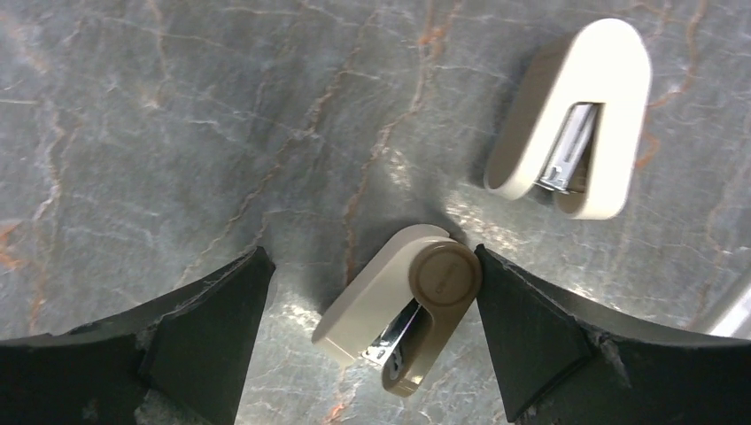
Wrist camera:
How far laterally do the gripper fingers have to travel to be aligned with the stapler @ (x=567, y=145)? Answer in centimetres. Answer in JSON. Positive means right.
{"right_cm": 6.9}

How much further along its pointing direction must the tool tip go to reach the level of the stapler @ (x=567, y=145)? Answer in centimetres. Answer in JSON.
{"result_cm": 2.1}

